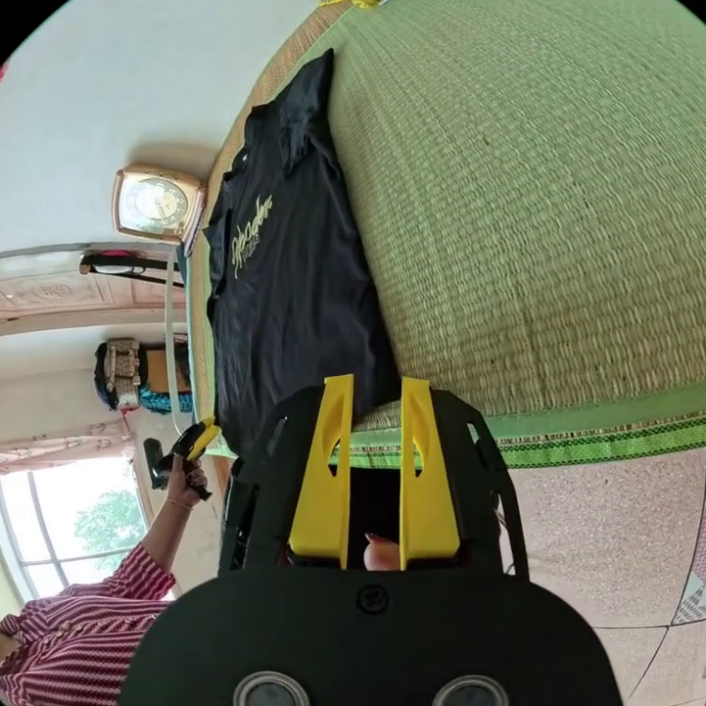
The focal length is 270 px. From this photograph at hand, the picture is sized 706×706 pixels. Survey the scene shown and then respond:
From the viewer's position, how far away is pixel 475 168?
15.9 centimetres

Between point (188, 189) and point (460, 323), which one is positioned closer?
point (460, 323)

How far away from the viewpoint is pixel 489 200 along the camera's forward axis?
0.153 meters

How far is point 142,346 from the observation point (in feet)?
7.396

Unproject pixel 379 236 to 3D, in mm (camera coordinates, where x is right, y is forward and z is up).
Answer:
(22, 229, 102)

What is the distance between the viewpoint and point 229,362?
542 mm

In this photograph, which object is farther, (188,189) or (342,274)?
(188,189)

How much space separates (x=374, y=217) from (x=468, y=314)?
5.19 inches

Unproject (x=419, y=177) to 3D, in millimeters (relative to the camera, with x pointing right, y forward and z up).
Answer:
(51, 198, 145)

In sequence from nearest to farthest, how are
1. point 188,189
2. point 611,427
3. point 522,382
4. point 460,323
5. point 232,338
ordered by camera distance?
point 611,427
point 522,382
point 460,323
point 232,338
point 188,189

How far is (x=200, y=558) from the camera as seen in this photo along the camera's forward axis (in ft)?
7.787

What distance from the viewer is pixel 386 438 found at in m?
0.213

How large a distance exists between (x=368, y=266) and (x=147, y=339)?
2.782 m

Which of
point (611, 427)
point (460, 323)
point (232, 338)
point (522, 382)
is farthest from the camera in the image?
point (232, 338)

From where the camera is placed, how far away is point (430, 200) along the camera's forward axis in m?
0.190

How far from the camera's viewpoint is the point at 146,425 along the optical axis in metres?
2.488

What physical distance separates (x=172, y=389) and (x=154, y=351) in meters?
1.634

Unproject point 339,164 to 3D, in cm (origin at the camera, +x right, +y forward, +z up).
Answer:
(-1.8, 26.0, 20.3)

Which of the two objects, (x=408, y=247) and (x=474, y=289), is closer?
(x=474, y=289)

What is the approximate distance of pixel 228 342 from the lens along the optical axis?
1.796ft

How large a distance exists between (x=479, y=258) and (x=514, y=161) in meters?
0.076

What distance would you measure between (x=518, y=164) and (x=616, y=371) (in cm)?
14.0

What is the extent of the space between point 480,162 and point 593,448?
0.644 ft
